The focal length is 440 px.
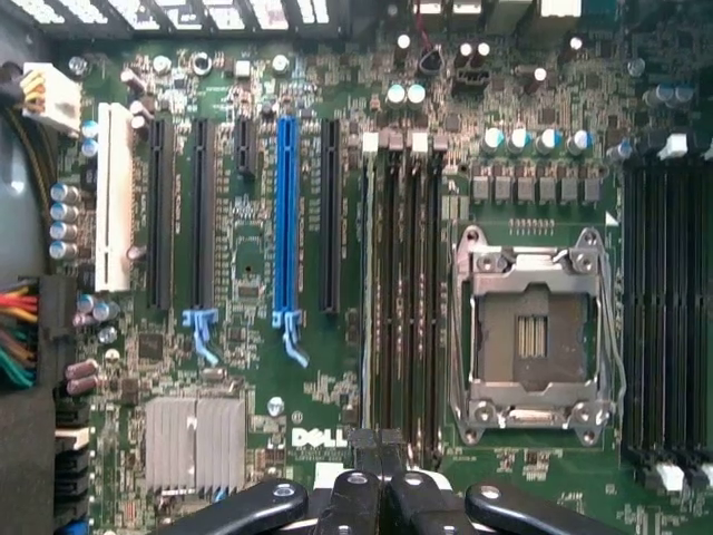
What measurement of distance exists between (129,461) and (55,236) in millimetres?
114

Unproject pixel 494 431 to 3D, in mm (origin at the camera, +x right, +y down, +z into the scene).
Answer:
(66, 76, 209)

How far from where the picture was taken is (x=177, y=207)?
0.213m

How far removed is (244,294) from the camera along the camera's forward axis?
21.2cm

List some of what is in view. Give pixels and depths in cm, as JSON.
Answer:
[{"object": "ram", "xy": [367, 290], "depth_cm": 20.4}]

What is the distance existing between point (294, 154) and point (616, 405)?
0.192 metres

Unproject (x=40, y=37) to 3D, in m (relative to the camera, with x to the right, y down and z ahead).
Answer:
(-0.152, -0.113, 0.209)

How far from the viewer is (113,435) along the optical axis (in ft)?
0.698

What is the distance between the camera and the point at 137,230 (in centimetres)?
21.4

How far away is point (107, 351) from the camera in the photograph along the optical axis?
21.4cm

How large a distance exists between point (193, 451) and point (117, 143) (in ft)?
0.489

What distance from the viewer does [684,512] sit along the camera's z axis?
0.207 m

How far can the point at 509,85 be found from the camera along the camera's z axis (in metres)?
0.211

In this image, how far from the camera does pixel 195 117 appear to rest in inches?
8.06

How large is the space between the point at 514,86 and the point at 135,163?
0.188 meters
